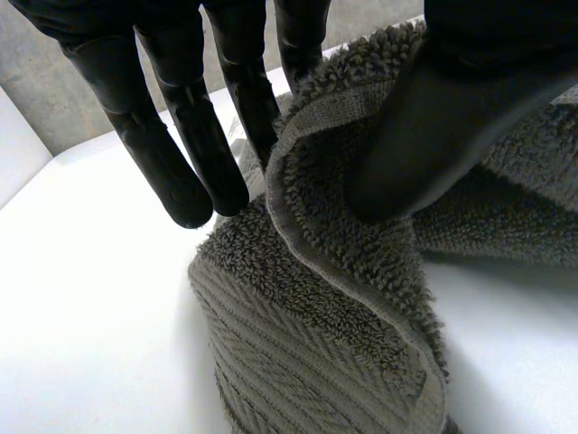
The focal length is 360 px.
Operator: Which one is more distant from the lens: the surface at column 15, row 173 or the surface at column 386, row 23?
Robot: The surface at column 386, row 23.
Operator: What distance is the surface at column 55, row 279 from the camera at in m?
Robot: 0.277 meters.
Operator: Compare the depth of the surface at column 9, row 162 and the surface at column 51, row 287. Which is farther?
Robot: The surface at column 9, row 162.
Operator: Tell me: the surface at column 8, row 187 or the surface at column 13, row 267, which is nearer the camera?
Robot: The surface at column 13, row 267.
